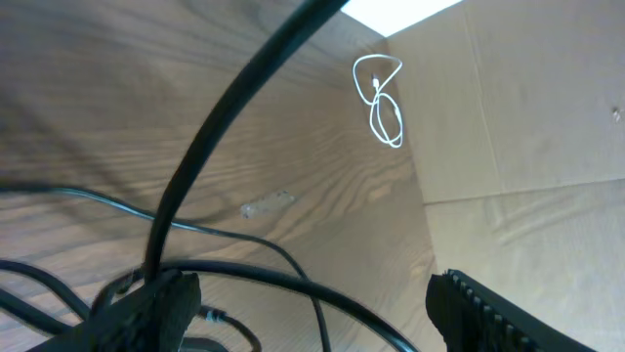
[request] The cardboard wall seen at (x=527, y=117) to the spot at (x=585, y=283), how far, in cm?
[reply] 33.2cm
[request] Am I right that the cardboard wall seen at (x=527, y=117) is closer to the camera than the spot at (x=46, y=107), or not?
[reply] no
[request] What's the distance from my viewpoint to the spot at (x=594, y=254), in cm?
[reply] 58.4cm
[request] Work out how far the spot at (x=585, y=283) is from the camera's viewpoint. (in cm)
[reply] 59.7cm
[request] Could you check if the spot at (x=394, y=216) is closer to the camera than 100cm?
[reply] yes
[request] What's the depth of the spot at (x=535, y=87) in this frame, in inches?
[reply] 23.7in
